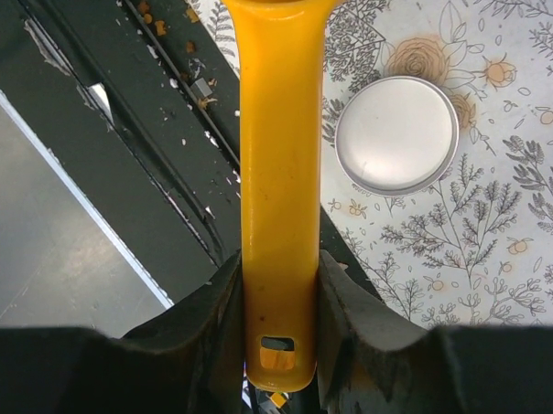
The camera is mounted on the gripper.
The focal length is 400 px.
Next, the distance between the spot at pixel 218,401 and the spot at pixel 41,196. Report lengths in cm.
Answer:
Roughly 32 centimetres.
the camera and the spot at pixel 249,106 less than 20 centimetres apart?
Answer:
yes
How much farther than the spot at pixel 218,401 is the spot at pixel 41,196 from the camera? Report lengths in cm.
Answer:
My estimate is 26 centimetres.
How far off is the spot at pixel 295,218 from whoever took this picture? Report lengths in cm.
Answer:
It's 11 centimetres away.
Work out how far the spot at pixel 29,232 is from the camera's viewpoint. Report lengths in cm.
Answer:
Somewhere near 35 centimetres.
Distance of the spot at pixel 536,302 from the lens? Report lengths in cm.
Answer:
I'd estimate 32 centimetres.
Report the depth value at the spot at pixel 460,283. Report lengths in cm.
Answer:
The depth is 32 centimetres.
